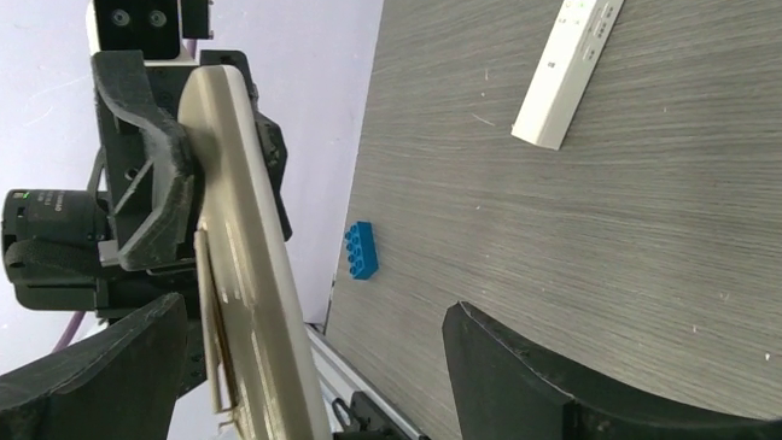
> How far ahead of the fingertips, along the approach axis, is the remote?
0.3 inches.
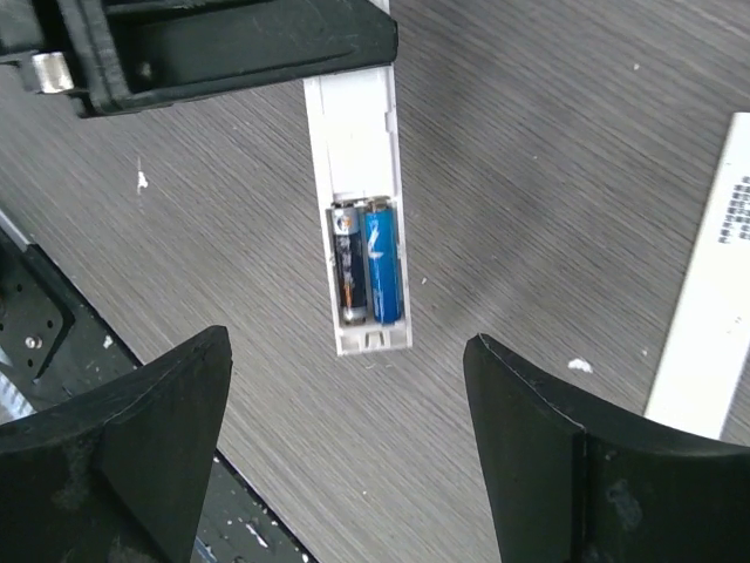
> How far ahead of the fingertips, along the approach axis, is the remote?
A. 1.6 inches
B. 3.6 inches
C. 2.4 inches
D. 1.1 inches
C
